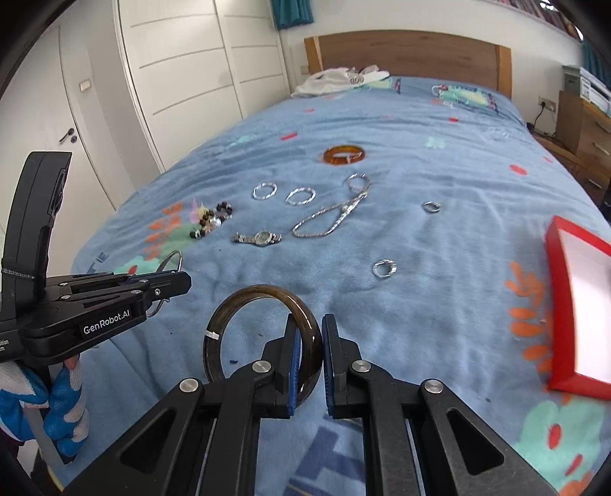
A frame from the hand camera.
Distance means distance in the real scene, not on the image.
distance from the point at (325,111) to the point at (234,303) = 0.85 meters
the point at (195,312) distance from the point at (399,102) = 1.04 meters
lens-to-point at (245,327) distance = 0.20 meters
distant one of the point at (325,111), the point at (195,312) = the point at (325,111)
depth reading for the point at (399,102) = 0.78 meters
